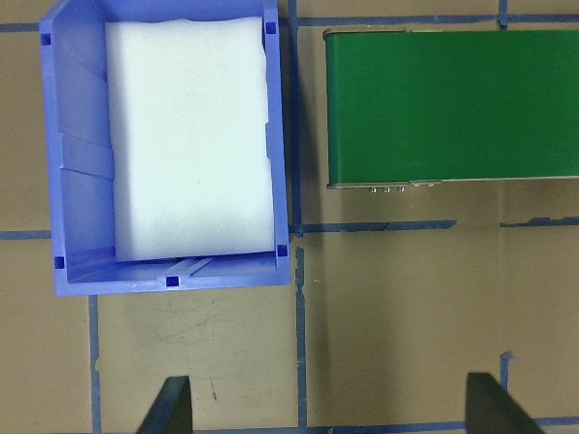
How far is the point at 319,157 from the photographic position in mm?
524

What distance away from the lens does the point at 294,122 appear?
0.523m

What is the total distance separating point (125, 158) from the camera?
0.488 metres

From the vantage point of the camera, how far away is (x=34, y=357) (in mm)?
527

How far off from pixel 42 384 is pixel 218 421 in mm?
212

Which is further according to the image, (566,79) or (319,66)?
(319,66)

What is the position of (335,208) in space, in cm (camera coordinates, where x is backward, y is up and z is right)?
(-52.4, 1.0, 5.4)

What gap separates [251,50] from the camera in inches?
19.18

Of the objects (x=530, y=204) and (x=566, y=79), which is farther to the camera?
(x=530, y=204)

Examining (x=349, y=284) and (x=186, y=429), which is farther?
(x=349, y=284)

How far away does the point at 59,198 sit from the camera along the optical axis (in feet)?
1.270

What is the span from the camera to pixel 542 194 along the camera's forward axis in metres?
0.524

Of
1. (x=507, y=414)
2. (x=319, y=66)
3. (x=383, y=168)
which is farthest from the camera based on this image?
(x=319, y=66)

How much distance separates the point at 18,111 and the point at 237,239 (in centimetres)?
29.8

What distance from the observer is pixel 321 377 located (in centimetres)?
52.7

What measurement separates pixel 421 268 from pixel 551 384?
20.9cm

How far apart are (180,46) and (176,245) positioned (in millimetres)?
215

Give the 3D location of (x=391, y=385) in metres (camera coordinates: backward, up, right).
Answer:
(-0.527, -0.200, 0.120)

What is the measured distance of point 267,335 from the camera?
52.7 centimetres

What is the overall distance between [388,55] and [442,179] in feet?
0.442

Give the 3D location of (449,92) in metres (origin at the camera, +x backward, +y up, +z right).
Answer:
(-0.452, 0.125, 0.160)

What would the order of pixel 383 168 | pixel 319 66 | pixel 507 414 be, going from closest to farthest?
1. pixel 507 414
2. pixel 383 168
3. pixel 319 66

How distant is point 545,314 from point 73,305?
0.555 metres
